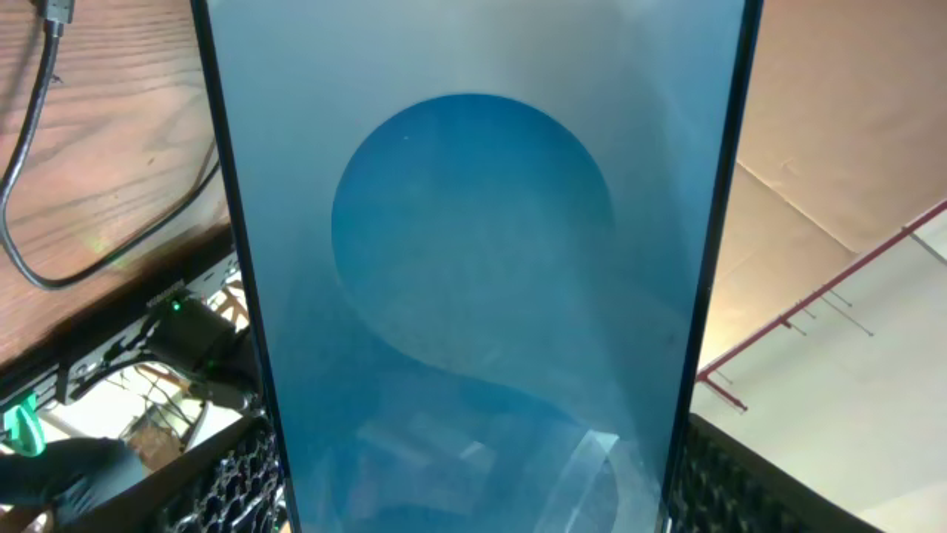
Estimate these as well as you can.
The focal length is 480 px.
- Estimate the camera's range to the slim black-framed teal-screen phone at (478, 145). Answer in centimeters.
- 7.3 centimetres
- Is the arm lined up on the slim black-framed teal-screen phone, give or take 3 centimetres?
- nope
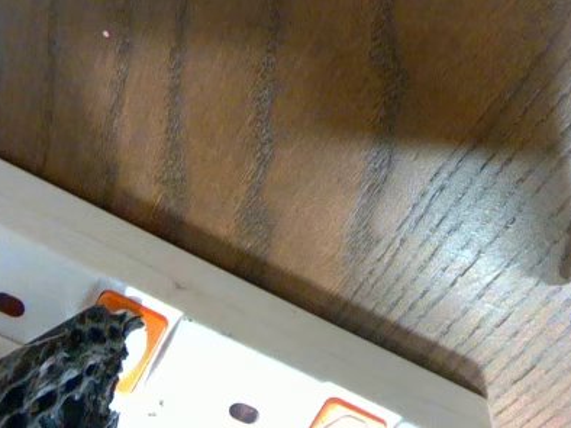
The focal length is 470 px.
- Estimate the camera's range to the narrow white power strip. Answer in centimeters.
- 9.5 centimetres
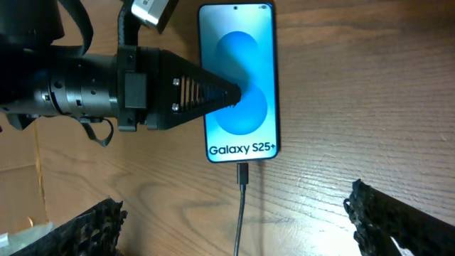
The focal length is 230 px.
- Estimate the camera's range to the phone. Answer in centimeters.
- 23.2 centimetres
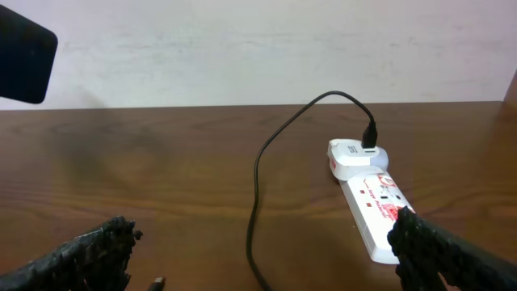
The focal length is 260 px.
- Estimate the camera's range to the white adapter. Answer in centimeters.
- 29.9 centimetres
